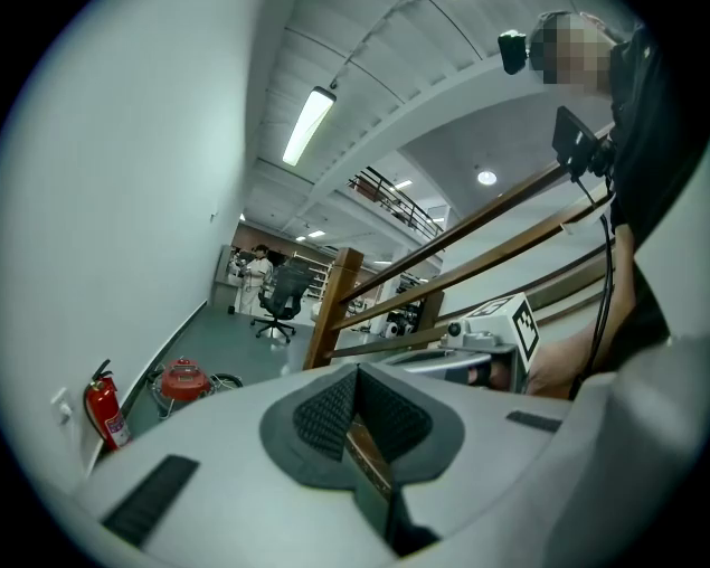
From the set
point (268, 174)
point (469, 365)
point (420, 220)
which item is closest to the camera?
point (469, 365)

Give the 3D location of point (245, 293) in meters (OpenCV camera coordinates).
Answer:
(-1.877, 0.166, 2.596)

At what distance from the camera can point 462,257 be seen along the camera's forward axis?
1.95m

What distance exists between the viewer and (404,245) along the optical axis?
13.026 feet

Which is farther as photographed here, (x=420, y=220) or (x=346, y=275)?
(x=420, y=220)

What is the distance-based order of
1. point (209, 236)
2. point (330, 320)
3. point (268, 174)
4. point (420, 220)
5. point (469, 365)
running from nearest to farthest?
point (469, 365), point (330, 320), point (209, 236), point (268, 174), point (420, 220)

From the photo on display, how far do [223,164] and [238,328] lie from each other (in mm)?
1954

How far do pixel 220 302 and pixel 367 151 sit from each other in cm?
300.9

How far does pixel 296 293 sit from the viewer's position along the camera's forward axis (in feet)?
7.15

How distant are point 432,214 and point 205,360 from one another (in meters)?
6.46

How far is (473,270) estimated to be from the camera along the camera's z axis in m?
0.52

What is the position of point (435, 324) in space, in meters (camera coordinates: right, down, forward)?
(1.001, 0.510, 1.956)

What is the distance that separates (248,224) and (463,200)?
22.980 feet

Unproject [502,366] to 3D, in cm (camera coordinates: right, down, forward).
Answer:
(13.5, 7.6, 11.7)

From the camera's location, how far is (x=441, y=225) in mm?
5184

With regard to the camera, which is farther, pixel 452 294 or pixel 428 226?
pixel 428 226

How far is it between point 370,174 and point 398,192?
2.670 ft

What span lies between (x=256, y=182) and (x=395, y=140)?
3.25m

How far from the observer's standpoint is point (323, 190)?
258.4cm

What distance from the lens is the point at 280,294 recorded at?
207.4 centimetres

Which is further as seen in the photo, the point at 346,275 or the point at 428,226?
the point at 428,226

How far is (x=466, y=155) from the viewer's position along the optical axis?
2.75 meters

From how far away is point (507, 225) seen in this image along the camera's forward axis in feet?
5.04
